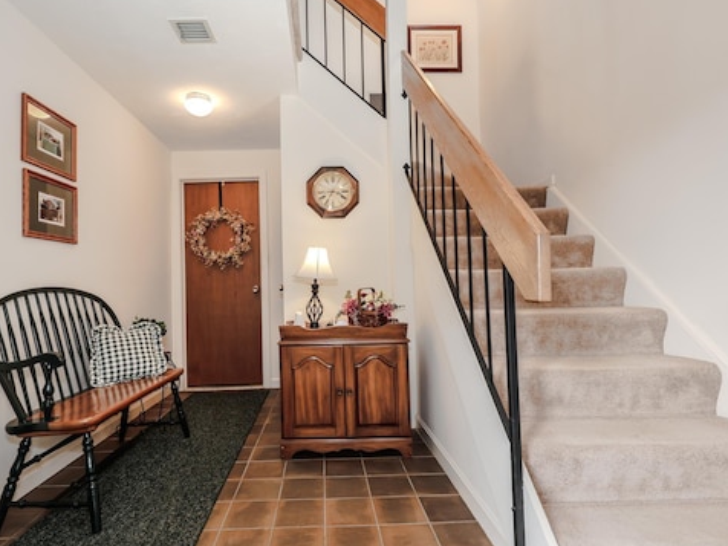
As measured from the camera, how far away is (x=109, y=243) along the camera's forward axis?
9.90 ft

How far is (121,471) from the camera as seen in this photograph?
7.31ft

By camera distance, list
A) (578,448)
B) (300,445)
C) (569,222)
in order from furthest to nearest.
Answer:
(569,222) > (300,445) > (578,448)

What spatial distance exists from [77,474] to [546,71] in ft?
12.6

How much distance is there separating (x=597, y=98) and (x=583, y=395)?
1.72m

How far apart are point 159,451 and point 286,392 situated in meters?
0.87

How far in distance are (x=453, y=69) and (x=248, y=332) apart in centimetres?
327

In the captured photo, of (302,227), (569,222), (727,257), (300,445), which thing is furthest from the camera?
(302,227)

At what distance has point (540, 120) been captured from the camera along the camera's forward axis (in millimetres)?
3261

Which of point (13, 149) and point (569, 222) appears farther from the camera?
point (569, 222)

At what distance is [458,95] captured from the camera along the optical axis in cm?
438

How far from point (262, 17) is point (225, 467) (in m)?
2.41

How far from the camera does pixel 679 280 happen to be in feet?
6.73

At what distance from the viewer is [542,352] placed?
2.04 m

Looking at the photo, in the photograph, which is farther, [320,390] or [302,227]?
[302,227]

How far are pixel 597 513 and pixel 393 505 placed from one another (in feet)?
2.78

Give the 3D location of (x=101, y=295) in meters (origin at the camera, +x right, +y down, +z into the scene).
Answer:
(-1.81, 0.16, 2.88)

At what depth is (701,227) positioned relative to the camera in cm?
193

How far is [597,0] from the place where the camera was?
2.58m

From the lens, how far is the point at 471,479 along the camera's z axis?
75.9 inches

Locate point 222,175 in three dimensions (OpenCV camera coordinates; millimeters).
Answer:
(-1438, -986, 4317)

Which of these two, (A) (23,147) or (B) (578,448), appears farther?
(A) (23,147)

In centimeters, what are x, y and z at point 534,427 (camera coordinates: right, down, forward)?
(60, 55, 163)
